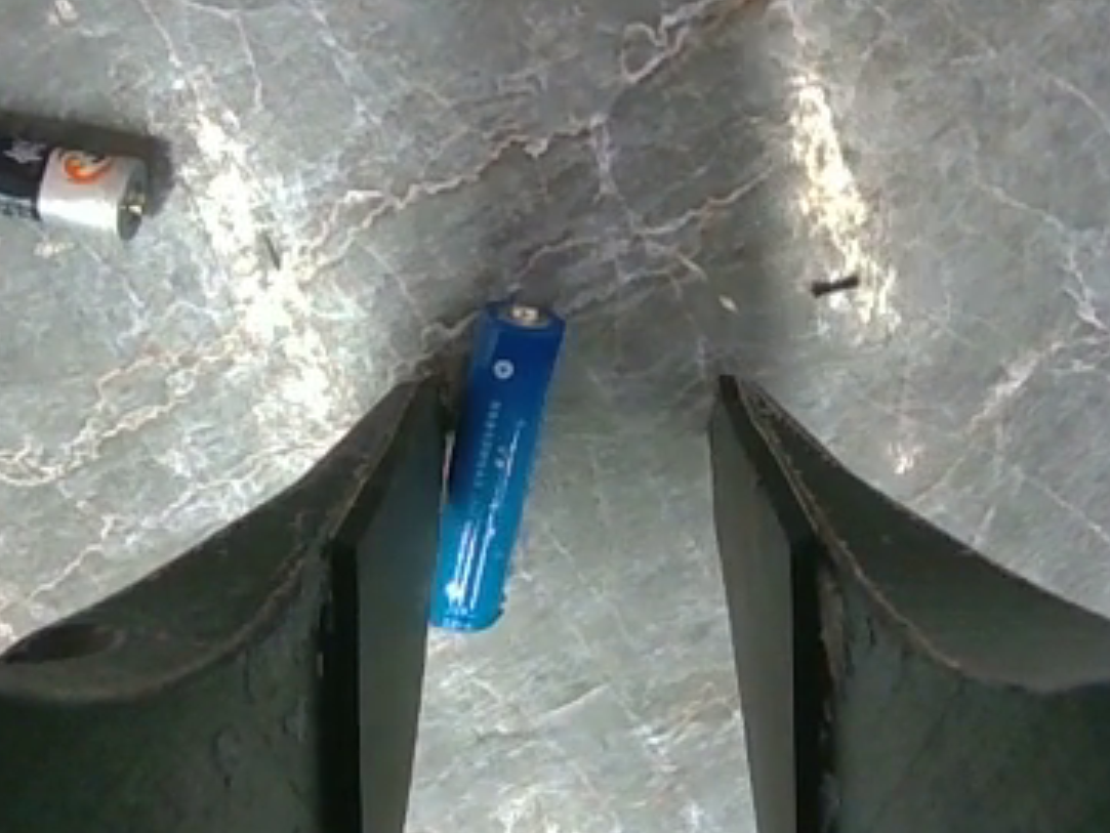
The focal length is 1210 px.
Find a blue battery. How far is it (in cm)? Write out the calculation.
Position in the image: (518, 336)
Opposite edges: (458, 627), (526, 306)
Size in the image = √((526 − 458)² + (627 − 306)²) = 328 px
Actual size ≈ 3.9 cm
Depth = focal length × actual size / size in the image = 1210 × 3.9 / 328 = 14.4 cm
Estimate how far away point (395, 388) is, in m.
0.143
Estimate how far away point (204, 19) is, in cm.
13.8
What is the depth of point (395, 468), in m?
0.115
